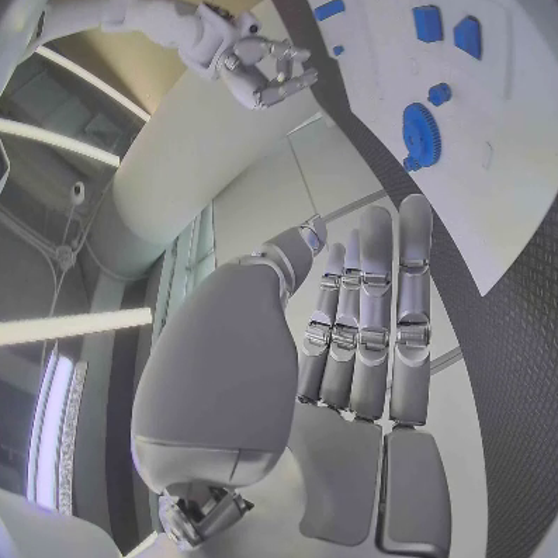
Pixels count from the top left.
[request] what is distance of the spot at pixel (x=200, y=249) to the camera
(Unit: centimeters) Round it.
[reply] ~187 centimeters
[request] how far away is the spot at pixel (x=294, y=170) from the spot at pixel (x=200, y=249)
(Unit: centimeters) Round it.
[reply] ~113 centimeters
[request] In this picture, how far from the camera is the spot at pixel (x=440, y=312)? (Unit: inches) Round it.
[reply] ~28 inches
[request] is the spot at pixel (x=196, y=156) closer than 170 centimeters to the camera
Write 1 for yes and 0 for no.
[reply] 1
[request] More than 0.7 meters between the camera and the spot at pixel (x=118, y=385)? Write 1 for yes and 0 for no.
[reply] 1
